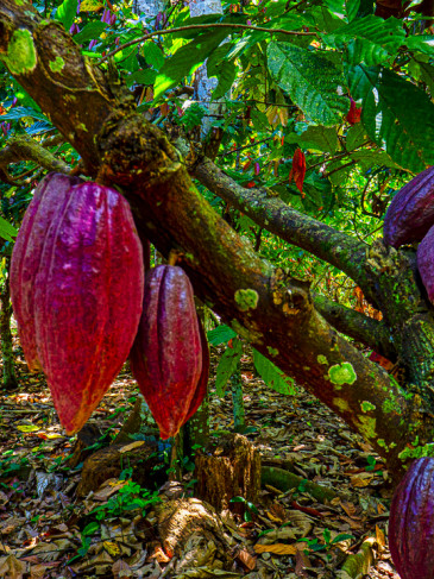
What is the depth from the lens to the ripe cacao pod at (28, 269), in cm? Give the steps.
Edge pixels: (70, 175), (30, 370)
Real span parallel to the image plane ≈ 21.3 cm
Span in pixels = √((70 − 30)² + (370 − 175)²) = 199 px
Focal length ≈ 550 px
Distance from the camera = focal length × real span ÷ span in pixels = 550 × 21.3 ÷ 199 = 58.9 cm
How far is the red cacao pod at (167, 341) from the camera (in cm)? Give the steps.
Edge pixels: (165, 264), (165, 439)
Real span parallel to the image plane ≈ 19.3 cm
Span in pixels = 439 − 264 = 175 px
Distance from the camera = focal length × real span ÷ span in pixels = 550 × 19.3 ÷ 175 = 60.7 cm
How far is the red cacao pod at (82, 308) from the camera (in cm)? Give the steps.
Edge pixels: (91, 181), (74, 433)
Real span parallel to the image plane ≈ 25.7 cm
Span in pixels = √((91 − 74)² + (433 − 181)²) = 253 px
Distance from the camera = focal length × real span ÷ span in pixels = 550 × 25.7 ÷ 253 = 55.9 cm
